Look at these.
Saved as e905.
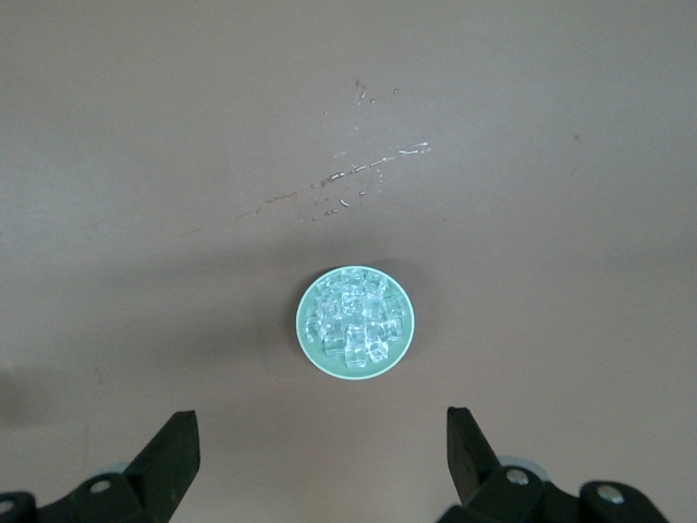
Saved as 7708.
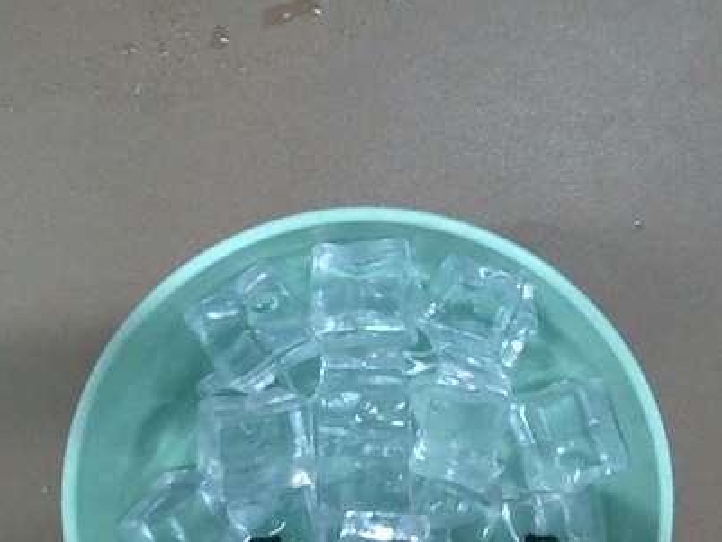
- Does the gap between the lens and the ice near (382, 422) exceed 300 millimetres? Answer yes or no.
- no
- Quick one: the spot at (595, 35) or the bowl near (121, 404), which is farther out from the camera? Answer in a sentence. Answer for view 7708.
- The spot at (595, 35) is further.
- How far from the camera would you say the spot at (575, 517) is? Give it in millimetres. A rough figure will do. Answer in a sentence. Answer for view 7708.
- It's 165 millimetres away.
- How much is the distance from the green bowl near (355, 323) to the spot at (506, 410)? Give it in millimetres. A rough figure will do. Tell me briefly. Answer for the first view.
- roughly 246 millimetres
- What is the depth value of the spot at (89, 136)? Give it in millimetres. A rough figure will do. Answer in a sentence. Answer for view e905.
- Its depth is about 489 millimetres.
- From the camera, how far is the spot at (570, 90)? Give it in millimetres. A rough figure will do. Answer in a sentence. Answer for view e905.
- It's about 488 millimetres away.
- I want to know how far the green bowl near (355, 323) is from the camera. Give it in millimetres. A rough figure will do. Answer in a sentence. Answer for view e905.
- The camera is 499 millimetres from the green bowl near (355, 323).
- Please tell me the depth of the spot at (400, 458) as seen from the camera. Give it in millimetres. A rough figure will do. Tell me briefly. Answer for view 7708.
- 172 millimetres, roughly.
